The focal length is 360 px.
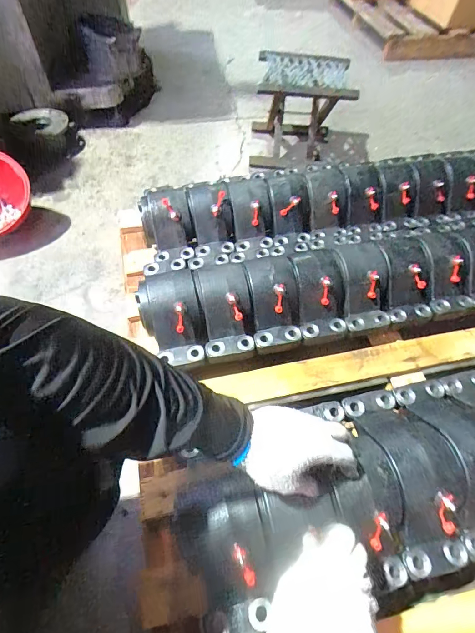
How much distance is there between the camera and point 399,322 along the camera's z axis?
640mm

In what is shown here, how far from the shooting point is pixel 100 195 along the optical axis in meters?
1.092

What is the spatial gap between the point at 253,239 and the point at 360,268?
231 millimetres

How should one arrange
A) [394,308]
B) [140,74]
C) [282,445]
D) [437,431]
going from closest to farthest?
1. [282,445]
2. [437,431]
3. [394,308]
4. [140,74]

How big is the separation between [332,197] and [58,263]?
27.22 inches

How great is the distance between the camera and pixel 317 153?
1.141 meters

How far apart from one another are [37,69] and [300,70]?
101.0 cm

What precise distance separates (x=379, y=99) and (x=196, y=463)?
1.451 meters

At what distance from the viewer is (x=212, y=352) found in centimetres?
59.5

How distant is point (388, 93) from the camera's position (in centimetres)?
135.4

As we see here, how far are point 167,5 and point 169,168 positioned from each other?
811 mm

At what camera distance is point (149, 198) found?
0.723 m

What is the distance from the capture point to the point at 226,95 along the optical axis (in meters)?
1.336

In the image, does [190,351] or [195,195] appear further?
[195,195]

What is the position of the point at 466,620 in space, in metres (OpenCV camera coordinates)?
(0.275, 0.366, 0.429)

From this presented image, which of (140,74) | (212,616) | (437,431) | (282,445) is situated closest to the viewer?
(282,445)

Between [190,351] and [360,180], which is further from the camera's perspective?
[360,180]

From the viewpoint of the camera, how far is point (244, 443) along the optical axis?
0.334m

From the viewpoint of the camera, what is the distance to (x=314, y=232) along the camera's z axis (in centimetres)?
75.9

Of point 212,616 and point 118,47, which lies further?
point 118,47

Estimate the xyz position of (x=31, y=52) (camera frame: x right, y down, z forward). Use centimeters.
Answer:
(-74.1, -95.1, 128.5)

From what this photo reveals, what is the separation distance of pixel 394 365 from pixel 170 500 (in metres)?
0.426

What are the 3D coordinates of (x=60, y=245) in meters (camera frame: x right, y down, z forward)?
(-0.480, -0.193, 0.967)
